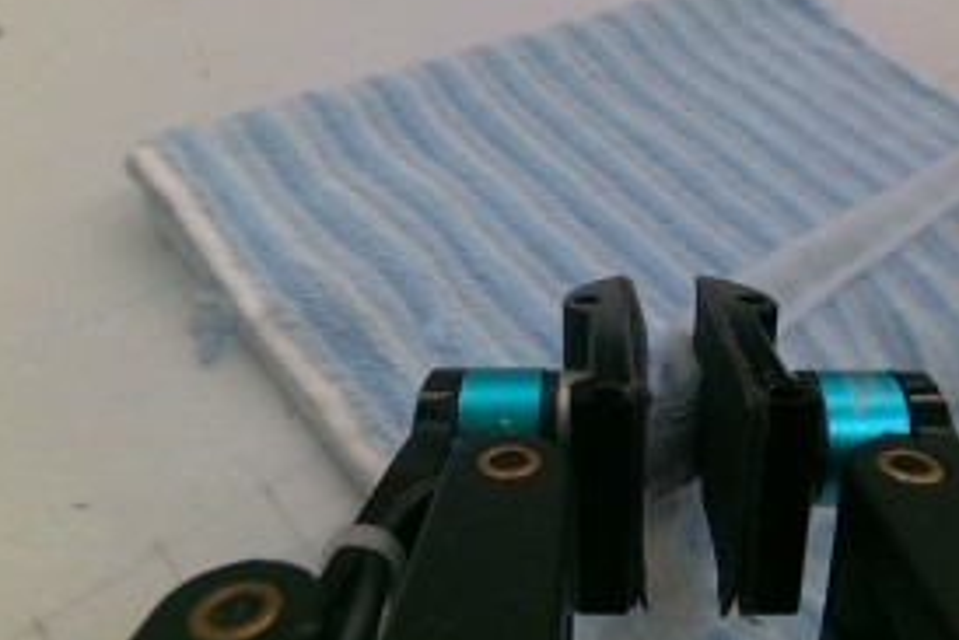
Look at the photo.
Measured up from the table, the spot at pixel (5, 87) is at 0 cm.
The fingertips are 6 cm off the table.
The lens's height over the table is 14 cm.
